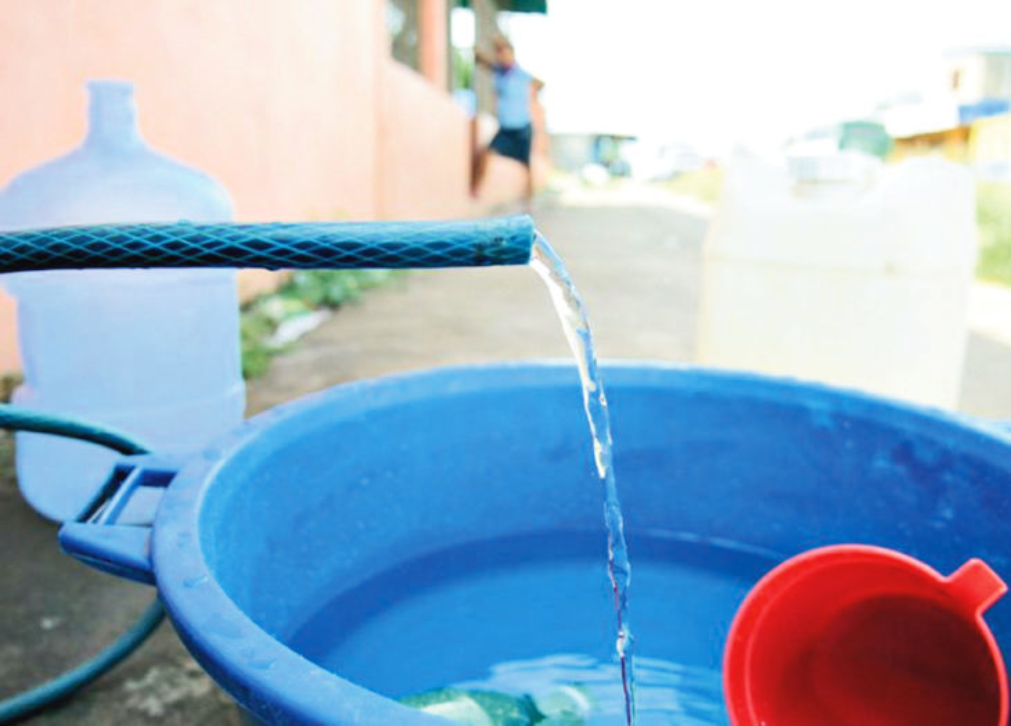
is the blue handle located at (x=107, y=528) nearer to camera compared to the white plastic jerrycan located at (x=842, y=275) Yes
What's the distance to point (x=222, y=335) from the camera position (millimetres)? About 1455 mm
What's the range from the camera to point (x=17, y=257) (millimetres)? About 1067 mm
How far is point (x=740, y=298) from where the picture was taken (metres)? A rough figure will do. About 1.47 m
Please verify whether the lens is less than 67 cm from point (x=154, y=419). No
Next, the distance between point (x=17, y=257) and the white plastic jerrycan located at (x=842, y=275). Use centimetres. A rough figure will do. About 85 cm
